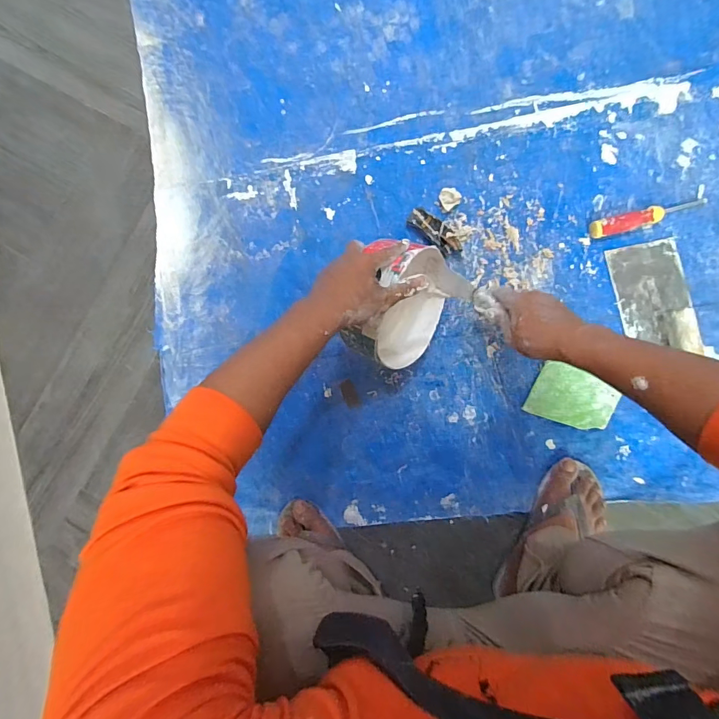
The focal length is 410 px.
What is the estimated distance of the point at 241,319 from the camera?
0.70m

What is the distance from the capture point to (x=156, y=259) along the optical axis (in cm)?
72.3

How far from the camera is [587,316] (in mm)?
672

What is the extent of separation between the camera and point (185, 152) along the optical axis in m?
0.72

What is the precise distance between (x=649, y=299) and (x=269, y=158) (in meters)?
0.67

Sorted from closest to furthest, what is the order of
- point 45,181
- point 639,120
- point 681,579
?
point 681,579 < point 639,120 < point 45,181

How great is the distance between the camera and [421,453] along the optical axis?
68.3cm

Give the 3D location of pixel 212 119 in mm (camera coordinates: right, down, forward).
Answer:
(-263, -428, 723)

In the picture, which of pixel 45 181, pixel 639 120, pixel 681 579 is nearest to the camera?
pixel 681 579

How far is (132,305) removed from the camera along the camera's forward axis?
0.73 meters

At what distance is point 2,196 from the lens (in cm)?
74.4

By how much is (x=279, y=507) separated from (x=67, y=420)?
0.41 meters

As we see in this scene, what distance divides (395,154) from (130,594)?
691 mm

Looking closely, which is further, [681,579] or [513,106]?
[513,106]

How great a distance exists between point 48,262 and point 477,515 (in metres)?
0.87

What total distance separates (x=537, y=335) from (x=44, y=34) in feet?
3.38

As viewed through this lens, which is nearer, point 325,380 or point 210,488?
point 210,488

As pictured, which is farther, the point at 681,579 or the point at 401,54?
the point at 401,54

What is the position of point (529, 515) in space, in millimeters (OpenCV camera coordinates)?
(270, 248, 662)

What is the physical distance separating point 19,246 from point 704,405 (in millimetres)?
1032

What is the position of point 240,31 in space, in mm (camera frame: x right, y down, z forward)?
(-214, -588, 723)

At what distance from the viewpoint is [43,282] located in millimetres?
740

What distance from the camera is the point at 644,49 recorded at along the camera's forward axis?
0.67 m
